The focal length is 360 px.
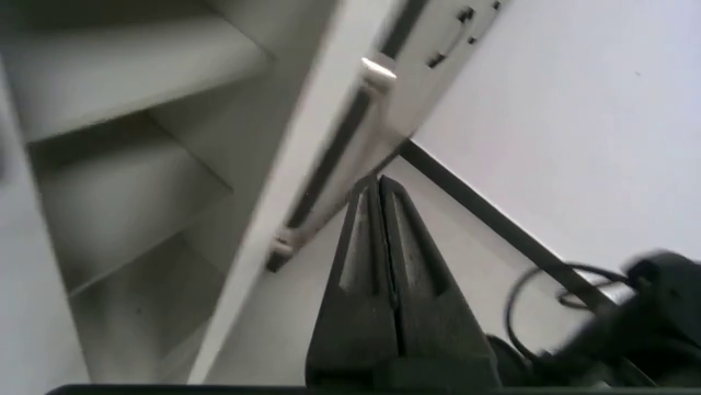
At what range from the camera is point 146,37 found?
0.369 meters

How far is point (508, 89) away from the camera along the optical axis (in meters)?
0.913

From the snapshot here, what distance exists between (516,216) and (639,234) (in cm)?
30.0

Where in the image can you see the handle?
(329, 165)

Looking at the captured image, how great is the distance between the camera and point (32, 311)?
0.688 feet

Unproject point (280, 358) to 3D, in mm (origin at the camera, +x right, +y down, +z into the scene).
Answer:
(-161, 370, 840)

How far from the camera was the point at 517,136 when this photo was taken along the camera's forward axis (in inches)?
38.30

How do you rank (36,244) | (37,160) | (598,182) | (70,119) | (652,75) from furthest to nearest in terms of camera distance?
(598,182)
(652,75)
(37,160)
(70,119)
(36,244)

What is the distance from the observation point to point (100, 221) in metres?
0.482

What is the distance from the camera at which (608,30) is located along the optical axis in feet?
2.518

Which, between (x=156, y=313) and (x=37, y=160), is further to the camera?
(x=156, y=313)

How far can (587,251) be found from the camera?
995 millimetres

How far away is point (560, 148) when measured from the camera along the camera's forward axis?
0.960 metres

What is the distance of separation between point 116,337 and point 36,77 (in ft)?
1.482

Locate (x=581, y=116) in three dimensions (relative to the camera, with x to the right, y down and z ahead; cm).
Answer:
(60.0, -22.0, 90.7)

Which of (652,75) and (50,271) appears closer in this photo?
(50,271)

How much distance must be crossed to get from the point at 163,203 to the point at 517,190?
0.911 meters

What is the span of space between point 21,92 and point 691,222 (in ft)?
4.132
